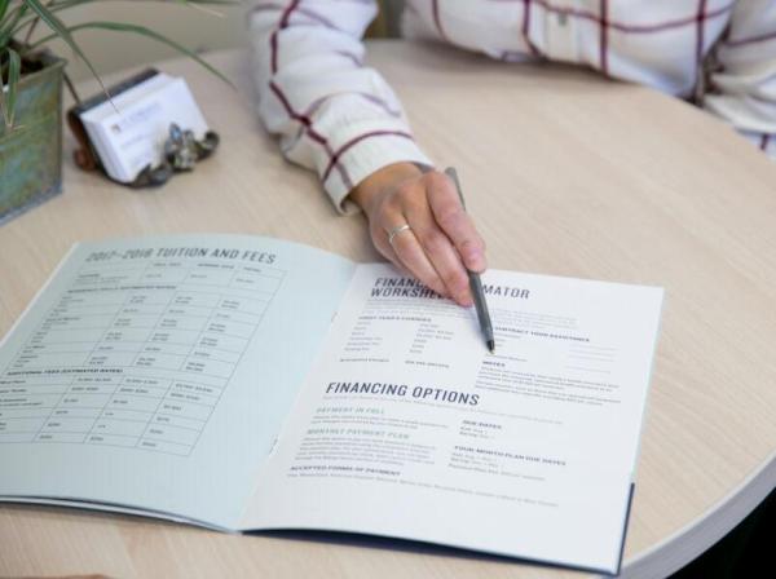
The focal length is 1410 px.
- Quick one: depth of the booklet page seen at x=472, y=420?
- 79.7 cm
- Which is closer to the camera if you compare the pen and the business card holder?
- The pen
- How far is the shirt cuff seen at x=365, y=158 from me, looking through this camera?
- 99.6 cm
- What distance is the green plant leaf seen at x=142, y=34 from the camera at?
- 100.5 cm
